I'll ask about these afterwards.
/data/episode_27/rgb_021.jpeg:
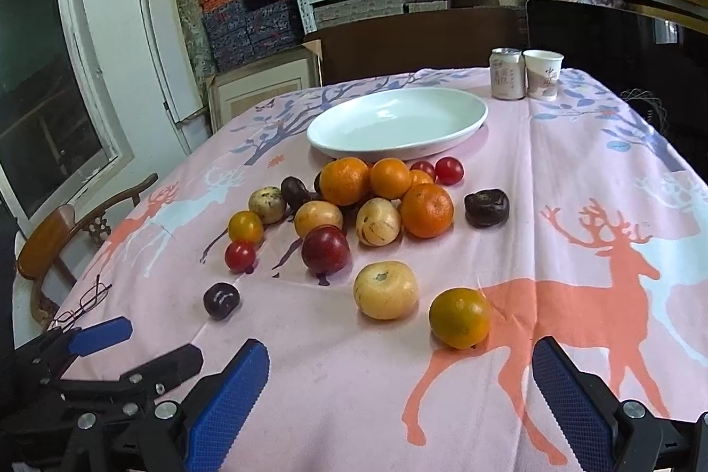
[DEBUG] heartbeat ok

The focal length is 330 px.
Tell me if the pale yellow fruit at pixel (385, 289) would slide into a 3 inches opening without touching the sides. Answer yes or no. Yes.
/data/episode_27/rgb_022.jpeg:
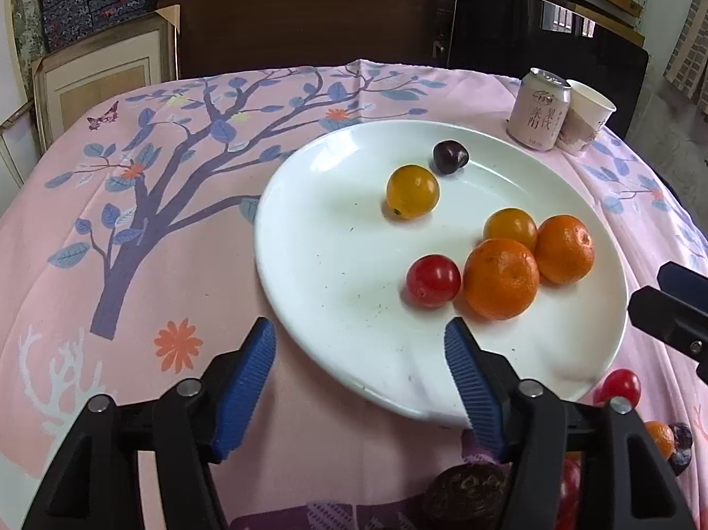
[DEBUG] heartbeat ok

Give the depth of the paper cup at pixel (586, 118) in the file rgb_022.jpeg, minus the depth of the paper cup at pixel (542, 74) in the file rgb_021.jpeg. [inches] -6 inches.
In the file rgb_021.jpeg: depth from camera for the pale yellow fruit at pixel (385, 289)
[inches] 8 inches.
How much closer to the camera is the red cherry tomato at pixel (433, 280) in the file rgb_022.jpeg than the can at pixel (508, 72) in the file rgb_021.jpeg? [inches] 13 inches.
